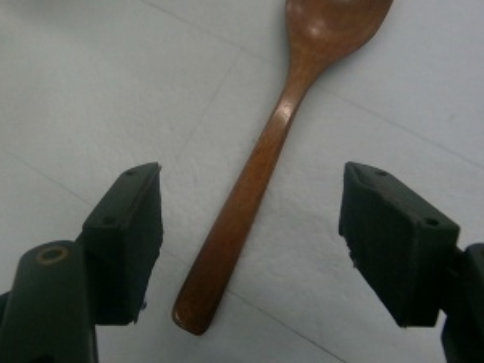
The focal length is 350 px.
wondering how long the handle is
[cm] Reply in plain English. Physically, the handle is about 11 centimetres in length.
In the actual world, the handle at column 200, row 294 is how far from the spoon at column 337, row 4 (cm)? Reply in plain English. Straight-line distance, the handle at column 200, row 294 to the spoon at column 337, row 4: 13 centimetres.
